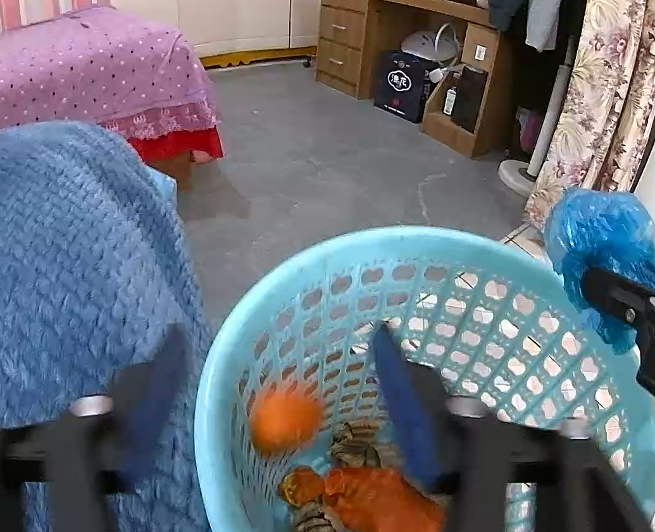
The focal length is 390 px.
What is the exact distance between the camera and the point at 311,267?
0.223m

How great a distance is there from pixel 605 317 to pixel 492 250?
4.23 inches

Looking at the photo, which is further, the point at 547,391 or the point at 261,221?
the point at 261,221

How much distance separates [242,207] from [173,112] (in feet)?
1.122

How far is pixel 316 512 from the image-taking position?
0.292 meters

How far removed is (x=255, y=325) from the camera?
19.2 centimetres

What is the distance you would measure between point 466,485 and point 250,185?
3.983ft

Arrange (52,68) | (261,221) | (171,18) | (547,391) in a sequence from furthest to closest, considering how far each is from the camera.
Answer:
(171,18)
(261,221)
(52,68)
(547,391)

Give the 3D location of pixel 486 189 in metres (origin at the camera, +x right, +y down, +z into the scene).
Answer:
(0.599, -0.273, 1.360)

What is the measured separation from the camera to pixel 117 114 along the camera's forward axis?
2.649 ft

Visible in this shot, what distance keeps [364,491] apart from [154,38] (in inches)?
39.89

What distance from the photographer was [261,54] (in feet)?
7.652

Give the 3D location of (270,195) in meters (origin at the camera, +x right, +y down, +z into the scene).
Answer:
(-0.173, -0.214, 1.174)

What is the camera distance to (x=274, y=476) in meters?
0.297

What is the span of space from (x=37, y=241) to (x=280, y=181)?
1.083m

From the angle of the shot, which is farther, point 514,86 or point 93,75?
point 514,86

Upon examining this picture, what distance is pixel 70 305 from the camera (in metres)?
0.170

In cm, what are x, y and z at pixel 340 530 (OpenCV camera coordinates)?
(1.8, 22.7, 28.0)

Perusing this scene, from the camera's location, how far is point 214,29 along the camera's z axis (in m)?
2.045

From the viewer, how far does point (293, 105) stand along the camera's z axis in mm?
1783

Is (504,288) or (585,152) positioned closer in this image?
(504,288)

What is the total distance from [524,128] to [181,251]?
162.3 centimetres

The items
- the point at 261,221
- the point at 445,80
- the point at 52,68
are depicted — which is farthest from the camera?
the point at 445,80
